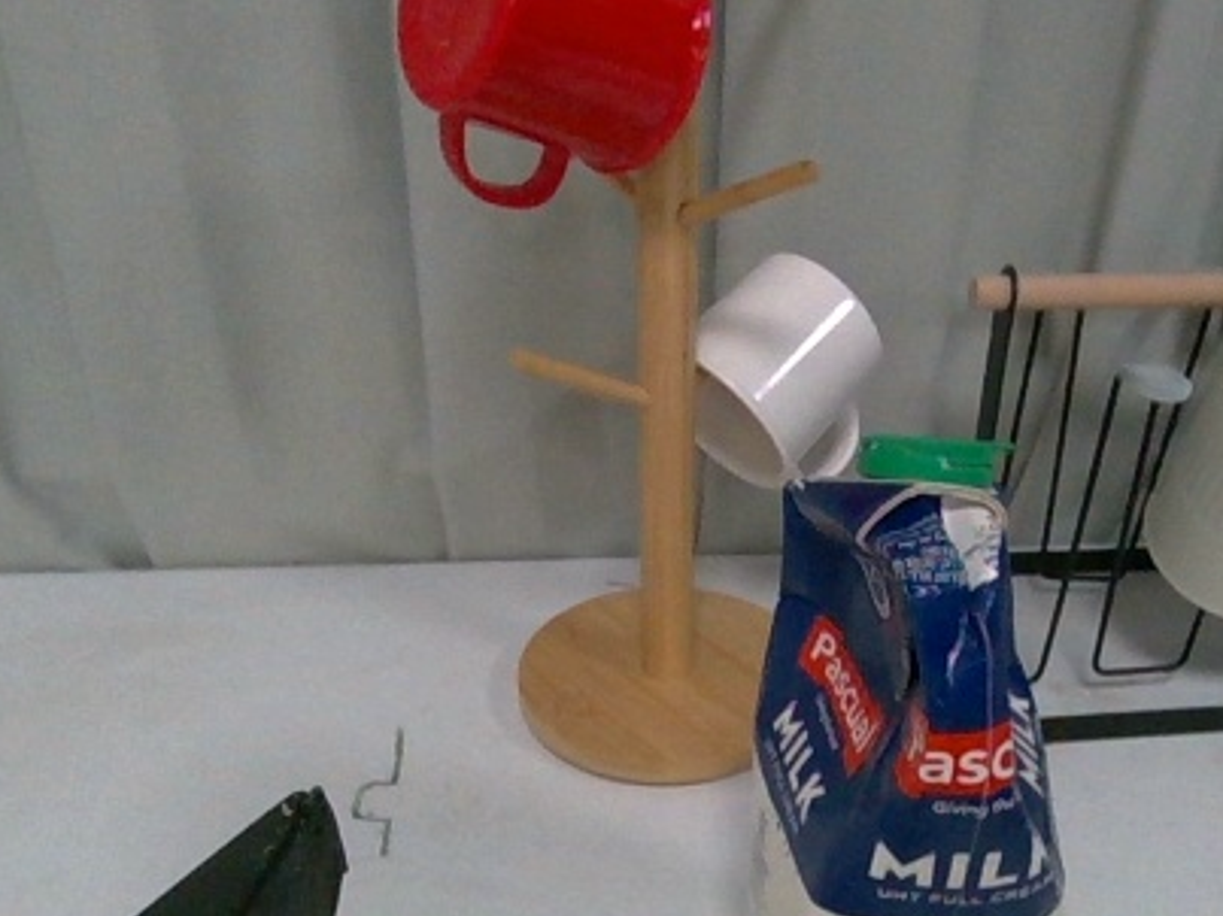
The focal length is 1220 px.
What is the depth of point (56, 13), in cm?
43.6
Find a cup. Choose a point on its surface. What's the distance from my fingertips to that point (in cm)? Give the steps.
Where the fingertips would meet: at (807, 804), depth ≈ 10.2 cm
Cup: at (556, 28), depth ≈ 33.5 cm
Ahead = object depth − fingertip depth = 33.5 − 10.2 = 23.3 cm
Right of the fingertips ≈ -4.9 cm
Down from the fingertips ≈ -16.6 cm
Distance = √(ahead² + right² + down²) = √(23.3² + (-4.9)² + (-16.6)²) = 29.0 cm
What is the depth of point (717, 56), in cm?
46.1
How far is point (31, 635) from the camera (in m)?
0.557
